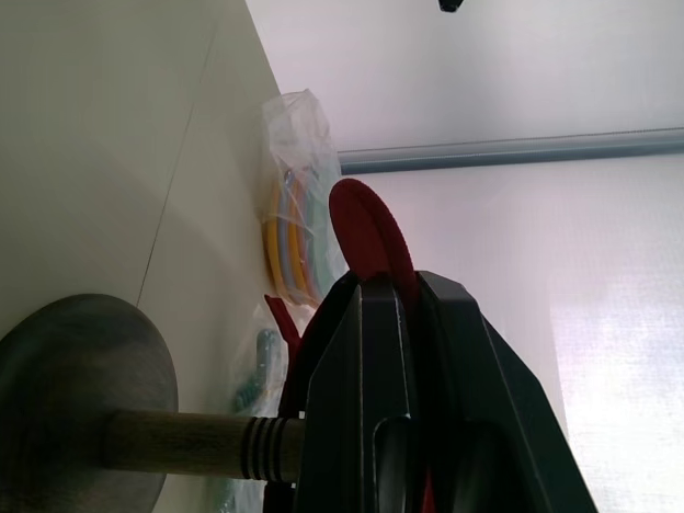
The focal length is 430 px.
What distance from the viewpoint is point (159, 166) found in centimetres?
25.9

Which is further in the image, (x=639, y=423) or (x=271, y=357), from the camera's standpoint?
(x=639, y=423)

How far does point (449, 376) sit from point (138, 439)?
0.415 feet

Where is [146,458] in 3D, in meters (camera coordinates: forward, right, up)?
(0.142, -0.066, -0.068)

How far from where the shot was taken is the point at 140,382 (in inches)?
7.16

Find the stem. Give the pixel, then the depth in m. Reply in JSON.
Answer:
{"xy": [187, 445], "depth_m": 0.139}

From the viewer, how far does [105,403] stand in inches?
6.05

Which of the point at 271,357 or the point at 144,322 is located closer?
the point at 144,322

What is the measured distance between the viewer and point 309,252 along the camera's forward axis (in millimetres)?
441

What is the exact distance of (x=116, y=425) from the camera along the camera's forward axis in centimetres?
15.0

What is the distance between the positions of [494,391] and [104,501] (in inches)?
5.90

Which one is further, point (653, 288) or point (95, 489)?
point (653, 288)

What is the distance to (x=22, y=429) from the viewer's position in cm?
12.4

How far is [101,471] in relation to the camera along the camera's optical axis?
0.147 meters

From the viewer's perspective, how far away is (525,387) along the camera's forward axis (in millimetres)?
63

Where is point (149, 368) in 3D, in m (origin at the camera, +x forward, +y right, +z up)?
(0.195, -0.088, -0.051)

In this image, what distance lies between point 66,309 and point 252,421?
3.09 inches

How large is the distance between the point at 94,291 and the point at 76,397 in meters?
0.047
